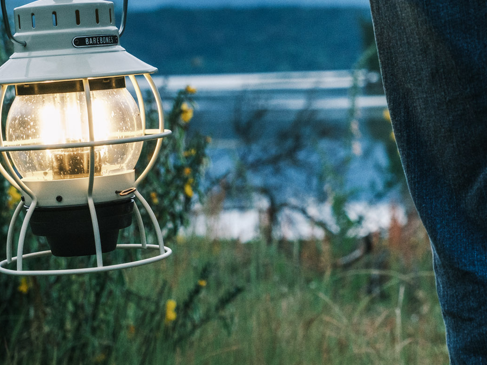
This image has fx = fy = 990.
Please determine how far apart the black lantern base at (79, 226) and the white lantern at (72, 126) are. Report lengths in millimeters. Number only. 84
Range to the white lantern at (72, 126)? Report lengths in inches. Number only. 32.3
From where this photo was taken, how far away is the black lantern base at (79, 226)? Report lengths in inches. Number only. 31.5
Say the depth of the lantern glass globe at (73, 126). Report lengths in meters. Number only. 0.821
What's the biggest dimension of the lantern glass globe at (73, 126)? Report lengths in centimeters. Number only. 11.5
